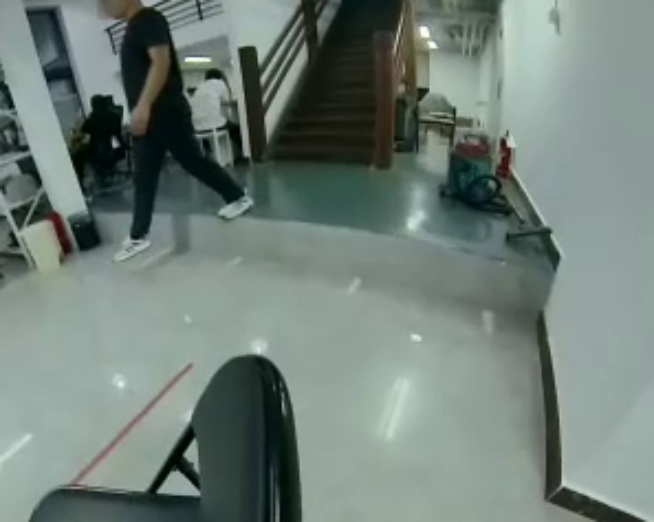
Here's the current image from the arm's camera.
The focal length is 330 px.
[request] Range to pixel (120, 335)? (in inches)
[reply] About 56.9 in.
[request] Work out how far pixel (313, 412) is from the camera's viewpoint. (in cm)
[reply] About 112.3 cm.
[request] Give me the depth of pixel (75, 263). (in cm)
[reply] About 232.4 cm.
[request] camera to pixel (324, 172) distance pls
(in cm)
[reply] About 334.8 cm.
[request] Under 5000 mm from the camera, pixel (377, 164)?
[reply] Yes.
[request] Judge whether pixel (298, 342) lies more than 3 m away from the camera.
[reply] No.
